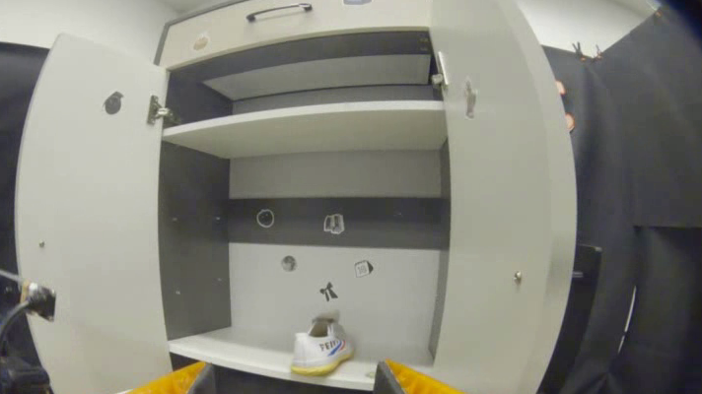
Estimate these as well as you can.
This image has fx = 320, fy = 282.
Query: Less than 100 cm between the lens and the spot at (388, 180)?
A: Yes
B: No
Result: A
Query: Which is the closer of the two, the spot at (130, 276) or the spot at (188, 268)?
A: the spot at (188, 268)
B: the spot at (130, 276)
Result: B
Query: Is the camera more than 70 cm away from the spot at (90, 52)?
A: No
B: Yes
Result: A
